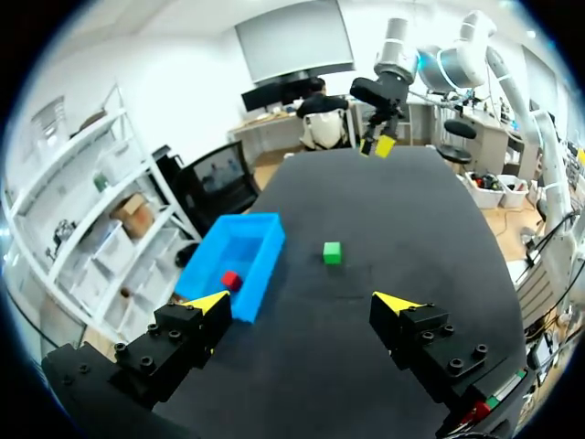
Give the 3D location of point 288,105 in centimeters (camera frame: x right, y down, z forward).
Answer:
(-18.0, -171.3, 242.1)

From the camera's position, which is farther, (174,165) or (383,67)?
(174,165)

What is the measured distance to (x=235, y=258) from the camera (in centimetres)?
43.7

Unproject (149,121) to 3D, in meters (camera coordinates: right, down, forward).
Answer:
(-1.482, -1.006, 1.247)

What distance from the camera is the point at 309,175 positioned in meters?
0.678

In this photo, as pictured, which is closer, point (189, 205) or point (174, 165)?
point (189, 205)

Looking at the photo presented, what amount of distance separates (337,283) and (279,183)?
18.01 inches

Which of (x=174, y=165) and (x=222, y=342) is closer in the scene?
(x=222, y=342)

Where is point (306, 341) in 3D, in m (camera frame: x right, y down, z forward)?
(0.009, 0.183, 0.261)

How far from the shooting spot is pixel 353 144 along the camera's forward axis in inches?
90.12

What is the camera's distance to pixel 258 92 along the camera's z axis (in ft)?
8.081

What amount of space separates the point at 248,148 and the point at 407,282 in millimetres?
3115

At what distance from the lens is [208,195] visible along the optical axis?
3.759ft

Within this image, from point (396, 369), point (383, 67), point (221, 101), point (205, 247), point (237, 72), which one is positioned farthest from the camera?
point (237, 72)

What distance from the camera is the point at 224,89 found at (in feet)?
7.065

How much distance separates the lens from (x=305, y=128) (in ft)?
6.199

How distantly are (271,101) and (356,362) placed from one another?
3202 mm

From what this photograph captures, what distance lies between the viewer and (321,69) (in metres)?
2.359

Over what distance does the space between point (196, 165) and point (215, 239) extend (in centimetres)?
78.2

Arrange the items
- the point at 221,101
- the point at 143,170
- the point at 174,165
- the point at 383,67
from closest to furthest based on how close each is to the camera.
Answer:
the point at 383,67, the point at 143,170, the point at 174,165, the point at 221,101

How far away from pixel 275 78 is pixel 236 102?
0.857 m

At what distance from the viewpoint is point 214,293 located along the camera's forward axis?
36.8 cm

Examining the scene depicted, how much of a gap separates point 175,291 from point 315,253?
0.301 metres
